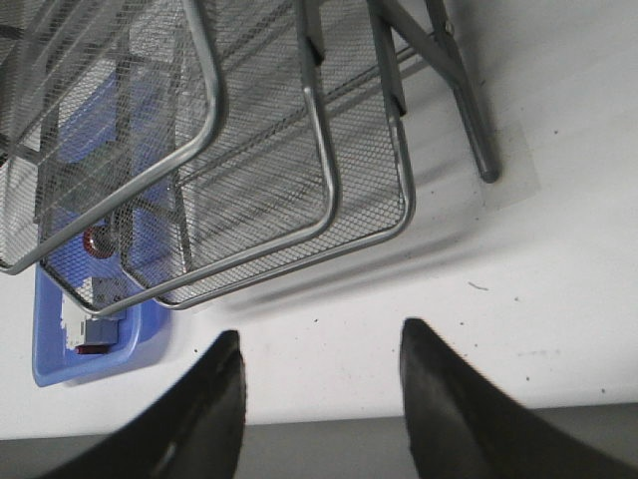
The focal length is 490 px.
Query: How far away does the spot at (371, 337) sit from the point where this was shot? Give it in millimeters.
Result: 304 mm
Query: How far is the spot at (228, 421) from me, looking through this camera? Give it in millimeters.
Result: 93 mm
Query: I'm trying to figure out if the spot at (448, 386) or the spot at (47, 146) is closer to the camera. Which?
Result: The spot at (448, 386)
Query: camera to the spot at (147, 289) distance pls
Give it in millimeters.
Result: 304 mm
